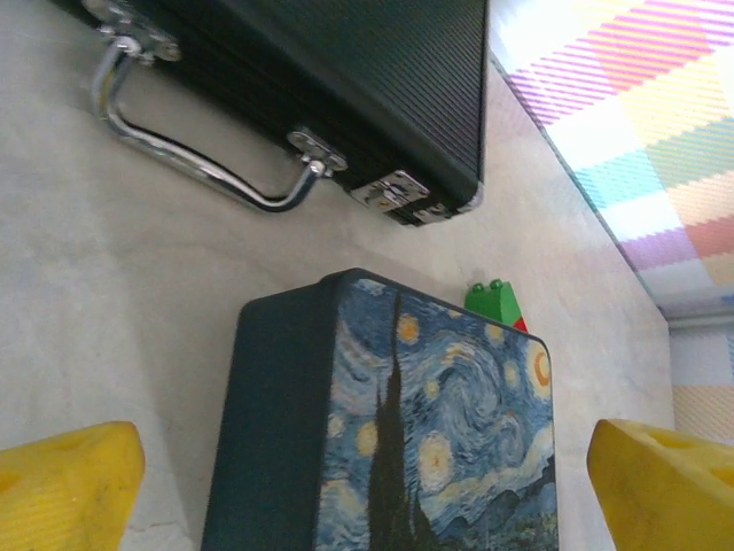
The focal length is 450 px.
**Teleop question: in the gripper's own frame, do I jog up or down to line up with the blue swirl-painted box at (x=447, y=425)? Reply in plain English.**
Move the gripper down.

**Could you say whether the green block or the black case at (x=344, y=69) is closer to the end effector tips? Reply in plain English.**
The black case is nearer.

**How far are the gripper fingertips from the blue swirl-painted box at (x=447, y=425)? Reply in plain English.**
About 10.9 cm straight-line.

